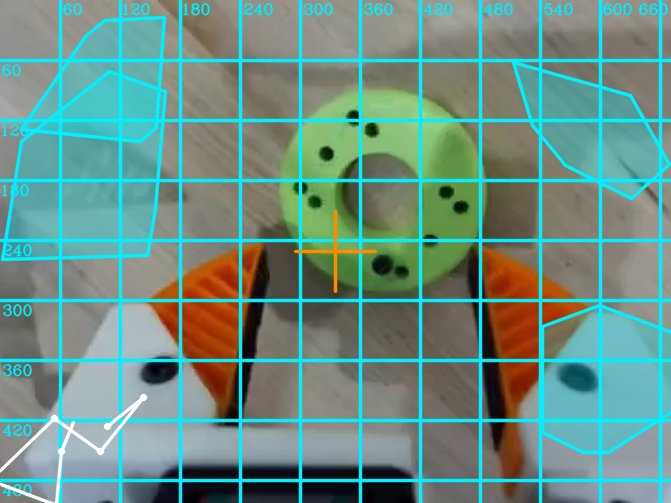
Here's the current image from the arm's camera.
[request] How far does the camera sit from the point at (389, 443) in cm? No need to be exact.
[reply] 11
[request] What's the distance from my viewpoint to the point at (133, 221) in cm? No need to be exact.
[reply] 27
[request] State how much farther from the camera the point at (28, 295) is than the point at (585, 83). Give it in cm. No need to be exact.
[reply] 9
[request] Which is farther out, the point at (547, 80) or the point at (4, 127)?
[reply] point at (4, 127)
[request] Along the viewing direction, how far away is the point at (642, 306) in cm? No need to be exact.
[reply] 22
